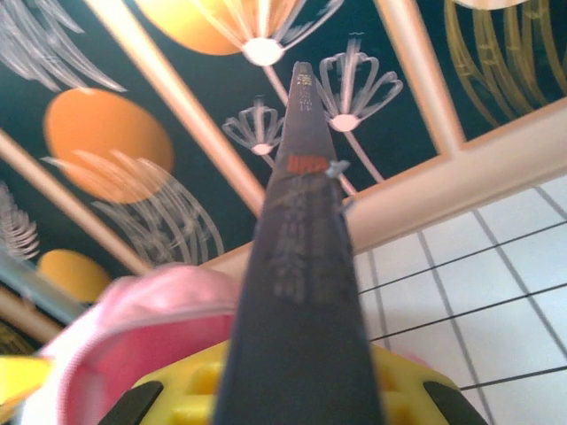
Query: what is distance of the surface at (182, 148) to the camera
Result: approximately 0.63 m
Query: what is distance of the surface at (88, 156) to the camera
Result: approximately 0.65 m
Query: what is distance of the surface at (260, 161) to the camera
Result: approximately 0.63 m
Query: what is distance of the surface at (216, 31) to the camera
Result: approximately 0.51 m
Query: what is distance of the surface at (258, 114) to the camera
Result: approximately 0.58 m
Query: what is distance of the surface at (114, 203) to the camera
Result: approximately 0.71 m
